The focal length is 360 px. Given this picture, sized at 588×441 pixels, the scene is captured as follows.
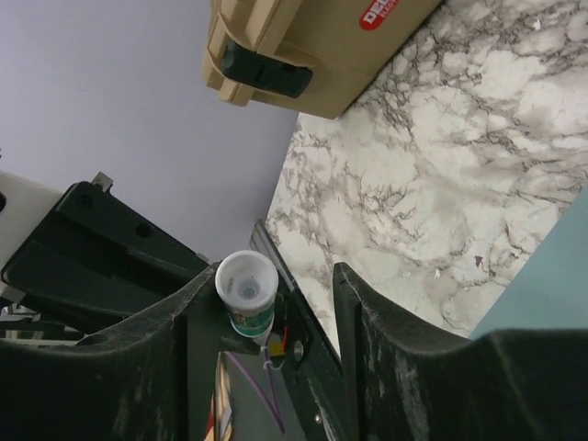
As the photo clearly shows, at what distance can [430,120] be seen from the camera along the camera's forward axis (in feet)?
1.26

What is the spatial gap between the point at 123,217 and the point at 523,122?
300mm

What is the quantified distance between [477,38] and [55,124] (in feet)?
2.25

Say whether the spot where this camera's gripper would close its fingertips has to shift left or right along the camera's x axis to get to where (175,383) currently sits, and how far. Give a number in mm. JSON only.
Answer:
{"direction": "left", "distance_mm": 21}

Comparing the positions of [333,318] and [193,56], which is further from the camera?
[193,56]

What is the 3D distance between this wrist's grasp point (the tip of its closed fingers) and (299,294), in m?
0.46

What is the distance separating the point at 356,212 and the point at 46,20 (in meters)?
0.59

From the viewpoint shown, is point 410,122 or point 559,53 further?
point 410,122

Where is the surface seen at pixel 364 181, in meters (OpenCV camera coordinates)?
(0.089, -0.055, 0.479)

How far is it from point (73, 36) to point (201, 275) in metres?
0.68

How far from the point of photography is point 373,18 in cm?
39.5

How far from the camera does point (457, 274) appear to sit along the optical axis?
1.051 ft

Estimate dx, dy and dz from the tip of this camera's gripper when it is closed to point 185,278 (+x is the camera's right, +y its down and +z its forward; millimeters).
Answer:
(-51, 9, 34)

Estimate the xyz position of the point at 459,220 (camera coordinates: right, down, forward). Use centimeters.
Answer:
(14.9, -0.3, 32.8)

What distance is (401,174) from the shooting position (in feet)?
1.35

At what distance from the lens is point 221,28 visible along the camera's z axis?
1.329 ft

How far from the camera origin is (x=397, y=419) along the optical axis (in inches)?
2.46

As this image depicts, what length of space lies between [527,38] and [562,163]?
118 mm

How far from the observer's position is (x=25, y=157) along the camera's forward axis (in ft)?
2.16

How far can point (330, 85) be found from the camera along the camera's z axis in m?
0.48

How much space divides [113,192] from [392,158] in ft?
1.90

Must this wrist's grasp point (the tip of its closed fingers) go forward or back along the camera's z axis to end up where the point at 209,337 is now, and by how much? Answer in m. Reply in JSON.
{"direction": "back", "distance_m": 0.042}

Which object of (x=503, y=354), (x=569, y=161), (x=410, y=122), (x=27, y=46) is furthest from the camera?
(x=27, y=46)

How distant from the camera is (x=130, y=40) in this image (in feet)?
2.07

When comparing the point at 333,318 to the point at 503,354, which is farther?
the point at 333,318

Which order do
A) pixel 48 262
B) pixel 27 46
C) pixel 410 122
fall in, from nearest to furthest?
pixel 48 262 < pixel 410 122 < pixel 27 46

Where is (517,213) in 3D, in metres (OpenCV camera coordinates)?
(0.172, -0.007, 0.278)
